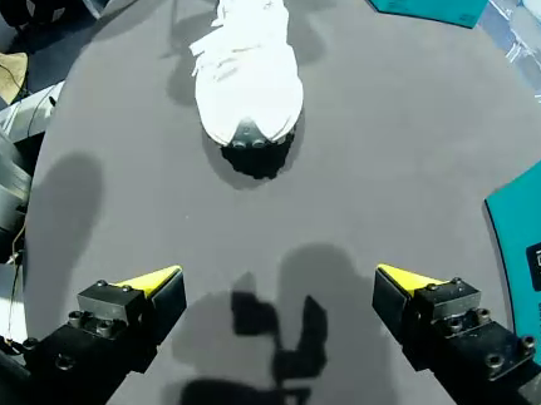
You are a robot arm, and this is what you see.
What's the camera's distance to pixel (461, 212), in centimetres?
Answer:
Depth: 25.7 centimetres.
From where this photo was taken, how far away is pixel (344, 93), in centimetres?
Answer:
I'd say 31.6 centimetres.
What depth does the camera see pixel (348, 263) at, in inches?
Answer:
The camera is 9.6 inches from pixel (348, 263).
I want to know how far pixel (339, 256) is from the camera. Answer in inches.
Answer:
I'd say 9.7 inches.
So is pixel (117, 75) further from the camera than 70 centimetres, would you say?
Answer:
No.
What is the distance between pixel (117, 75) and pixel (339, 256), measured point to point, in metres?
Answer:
Estimated: 0.408 metres.
